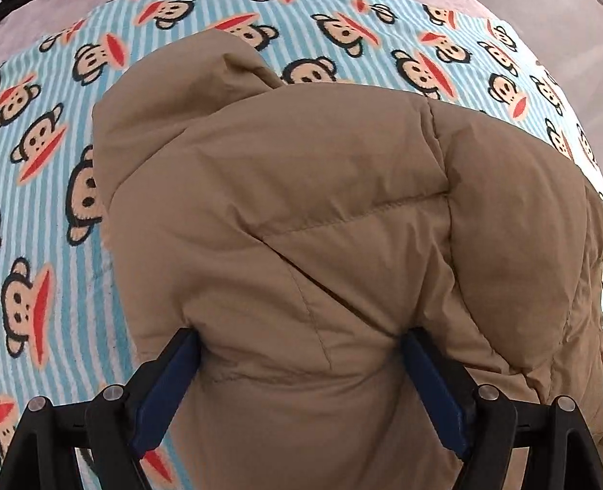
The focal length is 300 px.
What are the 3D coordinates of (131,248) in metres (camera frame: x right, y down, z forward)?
(-0.064, 0.001, 0.100)

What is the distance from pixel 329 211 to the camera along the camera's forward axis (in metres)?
0.093

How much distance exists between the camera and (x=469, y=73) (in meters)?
0.304

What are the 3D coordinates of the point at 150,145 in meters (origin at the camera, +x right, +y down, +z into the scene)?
(-0.059, -0.039, 0.102)

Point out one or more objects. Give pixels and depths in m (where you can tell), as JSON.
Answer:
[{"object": "tan puffer jacket", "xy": [324, 210], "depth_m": 0.093}, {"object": "blue striped monkey-print blanket", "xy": [34, 210]}]

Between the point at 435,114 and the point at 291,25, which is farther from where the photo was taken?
the point at 291,25

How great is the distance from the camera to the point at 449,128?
9.6 centimetres

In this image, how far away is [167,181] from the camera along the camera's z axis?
0.305 ft

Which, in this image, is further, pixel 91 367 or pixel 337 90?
pixel 91 367

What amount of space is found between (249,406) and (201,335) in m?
0.030

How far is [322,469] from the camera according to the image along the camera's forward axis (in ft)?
0.276

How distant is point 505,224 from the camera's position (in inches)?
3.39

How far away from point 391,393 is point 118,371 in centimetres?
16.7

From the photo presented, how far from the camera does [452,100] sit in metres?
0.285

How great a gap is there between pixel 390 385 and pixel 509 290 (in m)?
0.056

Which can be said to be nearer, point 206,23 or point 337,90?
point 337,90

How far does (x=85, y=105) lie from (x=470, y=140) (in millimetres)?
302

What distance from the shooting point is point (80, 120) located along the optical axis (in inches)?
7.85
